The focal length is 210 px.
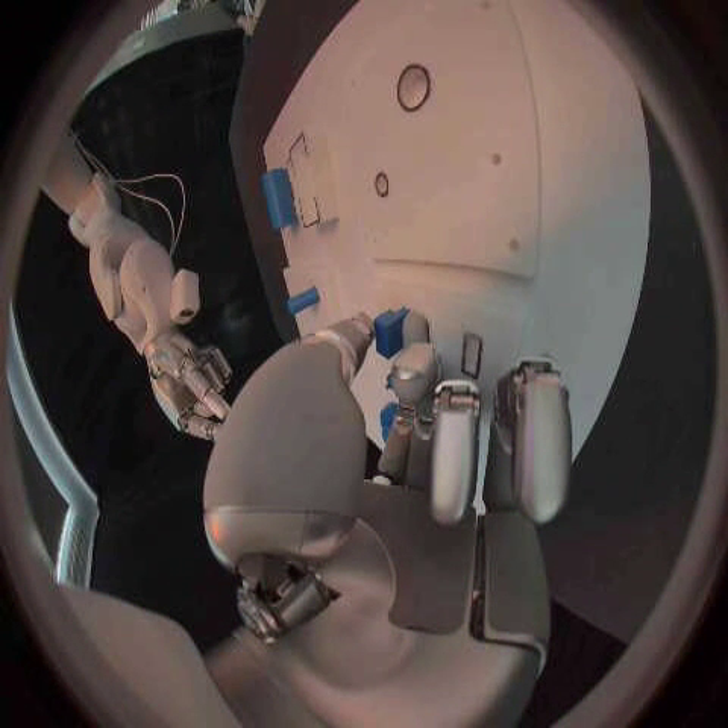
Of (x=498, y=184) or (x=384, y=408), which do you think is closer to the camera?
(x=498, y=184)

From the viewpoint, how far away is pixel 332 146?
0.436 feet

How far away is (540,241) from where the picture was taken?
0.07 metres

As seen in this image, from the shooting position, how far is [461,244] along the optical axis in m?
0.10

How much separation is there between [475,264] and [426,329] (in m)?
0.05

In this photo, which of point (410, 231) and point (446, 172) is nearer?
point (446, 172)

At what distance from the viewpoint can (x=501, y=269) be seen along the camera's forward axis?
85 mm

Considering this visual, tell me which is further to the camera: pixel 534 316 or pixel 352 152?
pixel 352 152

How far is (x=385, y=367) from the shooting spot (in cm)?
20.6

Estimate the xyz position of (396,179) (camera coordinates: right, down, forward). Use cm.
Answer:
(1.7, -9.2, 10.8)

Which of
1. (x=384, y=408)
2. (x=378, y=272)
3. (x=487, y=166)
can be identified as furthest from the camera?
(x=384, y=408)

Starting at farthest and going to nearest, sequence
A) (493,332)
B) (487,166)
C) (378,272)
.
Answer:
(378,272)
(493,332)
(487,166)

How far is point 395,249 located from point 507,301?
77mm

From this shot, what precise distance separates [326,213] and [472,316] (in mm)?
142

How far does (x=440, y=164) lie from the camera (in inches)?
3.34

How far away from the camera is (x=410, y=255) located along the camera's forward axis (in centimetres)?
12.5

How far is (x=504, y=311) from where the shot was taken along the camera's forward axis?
0.09 metres

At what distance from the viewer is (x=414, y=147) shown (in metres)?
0.09

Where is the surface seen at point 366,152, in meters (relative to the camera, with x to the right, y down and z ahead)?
(-0.002, -0.118, 0.114)

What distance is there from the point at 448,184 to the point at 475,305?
56mm

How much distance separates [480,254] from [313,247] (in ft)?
0.62

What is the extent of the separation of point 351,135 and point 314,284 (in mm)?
154

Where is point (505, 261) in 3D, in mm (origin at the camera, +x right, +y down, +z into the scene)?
(67, -40, 82)
